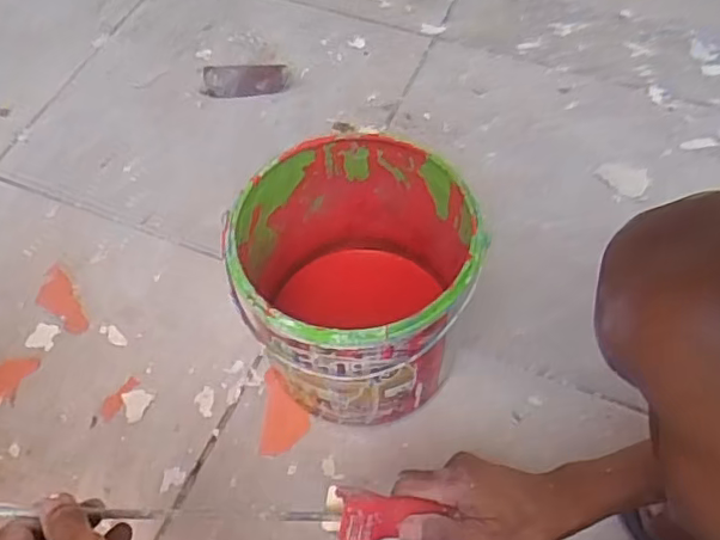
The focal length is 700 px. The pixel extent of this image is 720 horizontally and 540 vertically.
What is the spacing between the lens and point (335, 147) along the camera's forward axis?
56.3 centimetres

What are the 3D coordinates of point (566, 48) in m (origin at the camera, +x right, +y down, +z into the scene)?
(0.252, -0.271, 0.854)

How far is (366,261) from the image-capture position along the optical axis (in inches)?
26.82

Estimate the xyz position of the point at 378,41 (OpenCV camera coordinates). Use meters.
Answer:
(0.024, -0.292, 0.891)

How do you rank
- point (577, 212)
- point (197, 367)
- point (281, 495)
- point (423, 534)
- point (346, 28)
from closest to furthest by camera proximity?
point (423, 534) < point (281, 495) < point (197, 367) < point (577, 212) < point (346, 28)

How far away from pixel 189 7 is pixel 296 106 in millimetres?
259

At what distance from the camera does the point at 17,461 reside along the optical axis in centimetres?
62.4

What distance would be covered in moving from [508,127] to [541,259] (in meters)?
0.184

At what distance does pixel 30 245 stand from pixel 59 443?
9.05 inches

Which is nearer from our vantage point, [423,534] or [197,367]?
[423,534]

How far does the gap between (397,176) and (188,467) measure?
12.29 inches

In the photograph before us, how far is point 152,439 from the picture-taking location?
627mm

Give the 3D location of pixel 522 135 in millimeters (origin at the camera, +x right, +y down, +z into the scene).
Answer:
(185, -154, 799)

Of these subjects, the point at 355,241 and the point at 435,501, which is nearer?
the point at 435,501

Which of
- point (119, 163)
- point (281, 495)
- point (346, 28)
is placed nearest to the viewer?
point (281, 495)

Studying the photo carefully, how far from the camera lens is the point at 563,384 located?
0.640 metres

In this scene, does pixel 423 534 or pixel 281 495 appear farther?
pixel 281 495

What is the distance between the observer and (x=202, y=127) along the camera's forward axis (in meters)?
0.841

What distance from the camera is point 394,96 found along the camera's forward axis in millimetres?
848

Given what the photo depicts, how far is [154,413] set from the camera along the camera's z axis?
0.642m

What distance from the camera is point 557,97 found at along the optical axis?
32.33 inches

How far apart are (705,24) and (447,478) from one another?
684mm

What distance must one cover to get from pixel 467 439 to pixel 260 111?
46.5 cm
